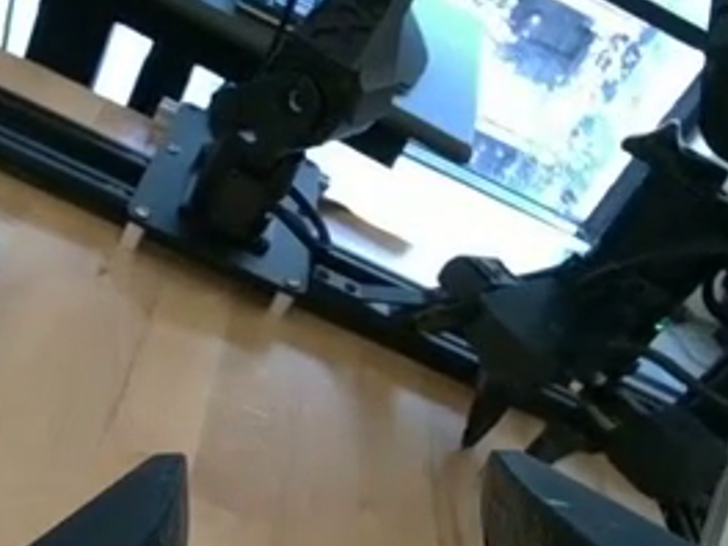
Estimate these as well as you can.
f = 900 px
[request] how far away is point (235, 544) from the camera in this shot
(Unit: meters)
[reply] 0.412 m
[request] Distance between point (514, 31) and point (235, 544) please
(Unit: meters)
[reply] 3.022 m
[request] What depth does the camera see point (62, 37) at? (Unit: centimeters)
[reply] 85.8 cm
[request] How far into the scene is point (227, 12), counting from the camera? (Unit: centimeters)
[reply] 82.8 cm
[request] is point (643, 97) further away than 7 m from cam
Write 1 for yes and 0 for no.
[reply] 0
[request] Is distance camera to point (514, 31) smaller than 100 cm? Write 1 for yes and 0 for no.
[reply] 0
